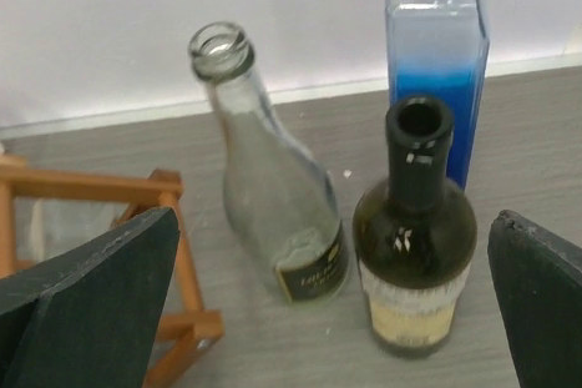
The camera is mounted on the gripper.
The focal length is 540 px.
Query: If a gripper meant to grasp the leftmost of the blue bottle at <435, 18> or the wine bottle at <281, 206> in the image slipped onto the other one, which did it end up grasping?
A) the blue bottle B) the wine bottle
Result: A
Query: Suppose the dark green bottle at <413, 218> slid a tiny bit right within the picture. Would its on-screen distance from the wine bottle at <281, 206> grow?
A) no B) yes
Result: B
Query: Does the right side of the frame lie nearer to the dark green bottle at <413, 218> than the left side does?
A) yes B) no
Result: A
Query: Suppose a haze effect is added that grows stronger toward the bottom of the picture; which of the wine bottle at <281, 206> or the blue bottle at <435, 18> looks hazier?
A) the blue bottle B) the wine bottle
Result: B
